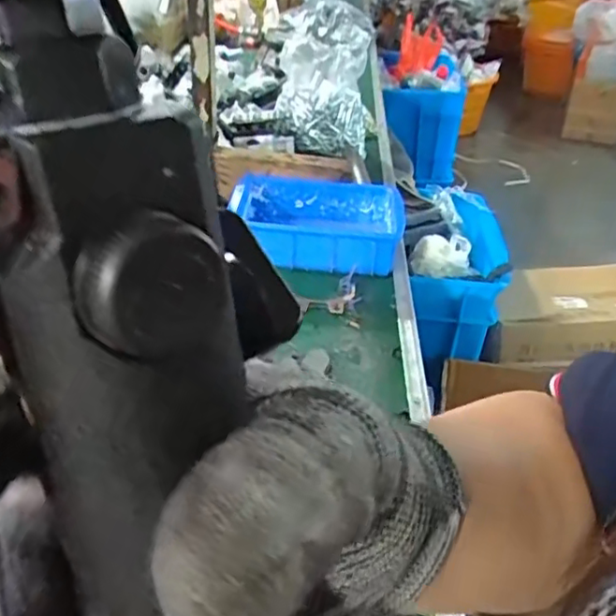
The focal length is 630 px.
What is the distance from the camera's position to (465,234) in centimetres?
123.6

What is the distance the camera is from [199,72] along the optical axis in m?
0.79

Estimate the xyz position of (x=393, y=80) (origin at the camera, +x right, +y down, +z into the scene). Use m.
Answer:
(0.281, -0.748, 2.061)

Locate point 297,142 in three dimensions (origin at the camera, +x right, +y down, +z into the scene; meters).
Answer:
(-0.018, -0.284, 1.079)

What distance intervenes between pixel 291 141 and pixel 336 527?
40.64 inches

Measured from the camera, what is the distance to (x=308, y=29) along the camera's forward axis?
1.68 m

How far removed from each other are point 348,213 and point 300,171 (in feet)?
0.28

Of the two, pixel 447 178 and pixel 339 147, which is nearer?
pixel 339 147

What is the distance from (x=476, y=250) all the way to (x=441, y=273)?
0.389 ft

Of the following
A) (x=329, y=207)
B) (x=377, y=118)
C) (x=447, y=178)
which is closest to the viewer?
(x=329, y=207)

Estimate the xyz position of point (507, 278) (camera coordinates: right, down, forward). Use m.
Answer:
(0.339, -0.050, 1.065)

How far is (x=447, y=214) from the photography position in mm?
1254

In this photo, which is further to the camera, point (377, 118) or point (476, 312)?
point (377, 118)

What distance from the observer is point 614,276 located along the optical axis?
1260mm

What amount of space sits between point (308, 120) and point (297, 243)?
0.40 metres

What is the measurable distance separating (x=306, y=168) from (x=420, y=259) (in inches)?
13.05

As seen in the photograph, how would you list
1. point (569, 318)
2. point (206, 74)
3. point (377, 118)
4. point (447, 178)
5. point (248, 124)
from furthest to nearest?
point (447, 178)
point (377, 118)
point (569, 318)
point (248, 124)
point (206, 74)

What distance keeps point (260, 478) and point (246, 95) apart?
1.12 metres

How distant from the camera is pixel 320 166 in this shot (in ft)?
2.79

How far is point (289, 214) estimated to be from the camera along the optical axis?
2.852 ft

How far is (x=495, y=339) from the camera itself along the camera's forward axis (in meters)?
1.10

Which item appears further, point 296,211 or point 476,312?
point 476,312

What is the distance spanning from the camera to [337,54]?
0.98 metres
